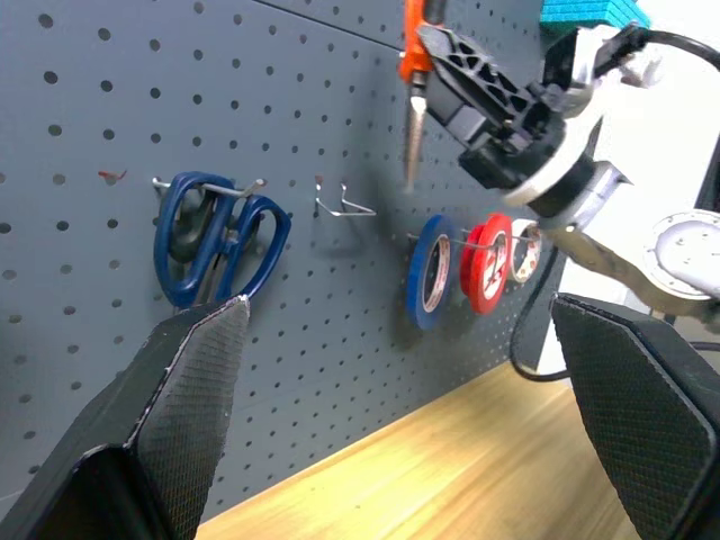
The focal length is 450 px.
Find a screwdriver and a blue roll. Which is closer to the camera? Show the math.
Screwdriver: at (416, 79), depth ≈ 27.4 cm
Blue roll: at (429, 293), depth ≈ 44.7 cm
Comparison: 27.4 < 44.7
Answer: screwdriver
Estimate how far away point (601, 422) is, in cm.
8.4
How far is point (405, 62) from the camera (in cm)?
27.3
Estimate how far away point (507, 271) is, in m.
0.544
